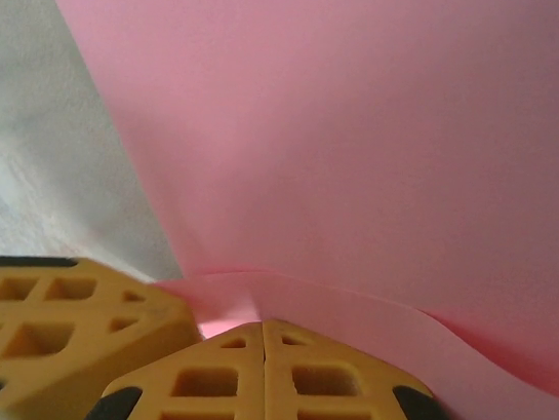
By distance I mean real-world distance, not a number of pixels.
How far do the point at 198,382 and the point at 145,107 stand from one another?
5.5 centimetres

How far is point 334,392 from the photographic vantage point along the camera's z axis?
7.5 centimetres

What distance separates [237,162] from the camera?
7.1cm

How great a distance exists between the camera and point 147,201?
104mm

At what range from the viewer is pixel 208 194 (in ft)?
0.270

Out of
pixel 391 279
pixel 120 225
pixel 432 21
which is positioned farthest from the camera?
pixel 120 225

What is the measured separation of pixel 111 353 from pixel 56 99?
7.4 centimetres

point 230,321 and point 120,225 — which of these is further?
point 120,225

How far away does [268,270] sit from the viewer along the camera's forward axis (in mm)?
83

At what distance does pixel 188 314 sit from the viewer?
0.089 m

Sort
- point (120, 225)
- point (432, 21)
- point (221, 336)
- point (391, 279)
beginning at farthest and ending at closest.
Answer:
point (120, 225) > point (221, 336) > point (391, 279) > point (432, 21)

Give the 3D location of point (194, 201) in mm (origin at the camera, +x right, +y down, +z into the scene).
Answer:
(-19, -2, 88)

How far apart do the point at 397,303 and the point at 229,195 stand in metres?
0.036

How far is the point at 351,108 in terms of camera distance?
52 millimetres

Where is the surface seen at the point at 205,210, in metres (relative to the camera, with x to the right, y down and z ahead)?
(-0.016, 0.000, 0.086)

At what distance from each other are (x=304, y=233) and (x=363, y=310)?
0.054 feet

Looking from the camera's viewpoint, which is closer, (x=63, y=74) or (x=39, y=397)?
(x=39, y=397)

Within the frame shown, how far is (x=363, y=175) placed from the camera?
5.6cm

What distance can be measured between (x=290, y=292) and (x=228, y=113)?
1.46 inches

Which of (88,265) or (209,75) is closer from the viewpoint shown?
(209,75)

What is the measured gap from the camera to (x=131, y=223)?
4.64 inches

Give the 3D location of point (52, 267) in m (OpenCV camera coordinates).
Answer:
(-0.056, 0.014, 0.098)

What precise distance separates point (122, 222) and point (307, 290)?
71 mm
